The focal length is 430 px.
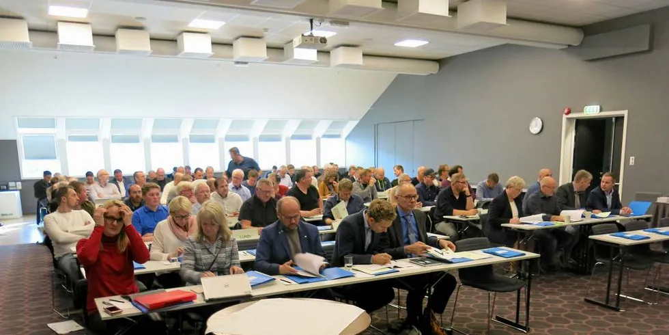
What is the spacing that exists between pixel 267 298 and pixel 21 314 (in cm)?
349

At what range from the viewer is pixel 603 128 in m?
8.65

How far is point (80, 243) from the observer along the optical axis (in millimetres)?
3023

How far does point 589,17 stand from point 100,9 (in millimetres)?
8306

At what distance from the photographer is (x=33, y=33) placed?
7.52 metres

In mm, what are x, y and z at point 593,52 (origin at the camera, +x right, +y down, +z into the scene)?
(4926, -2174, 8125)

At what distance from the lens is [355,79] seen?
13.5 meters

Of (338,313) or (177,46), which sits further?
(177,46)

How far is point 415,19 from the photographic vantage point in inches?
254

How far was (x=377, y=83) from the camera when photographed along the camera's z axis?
13.7 metres

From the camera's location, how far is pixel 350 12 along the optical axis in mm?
5949

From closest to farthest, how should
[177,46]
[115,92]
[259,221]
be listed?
[259,221], [177,46], [115,92]

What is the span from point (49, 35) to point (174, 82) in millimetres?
3851

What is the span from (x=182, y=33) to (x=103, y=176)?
10.9 ft

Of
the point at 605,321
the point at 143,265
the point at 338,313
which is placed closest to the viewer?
the point at 338,313

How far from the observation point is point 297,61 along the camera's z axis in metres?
9.65

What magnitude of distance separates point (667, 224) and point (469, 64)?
6.47 m

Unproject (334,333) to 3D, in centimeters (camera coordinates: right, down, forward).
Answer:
(0, 76, 194)

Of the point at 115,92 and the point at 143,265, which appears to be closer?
the point at 143,265

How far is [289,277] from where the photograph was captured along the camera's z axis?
308 cm

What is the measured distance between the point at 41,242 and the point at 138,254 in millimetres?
6640

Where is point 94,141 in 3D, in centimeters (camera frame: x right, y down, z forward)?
(-720, -79, 1282)

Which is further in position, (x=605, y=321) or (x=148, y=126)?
(x=148, y=126)
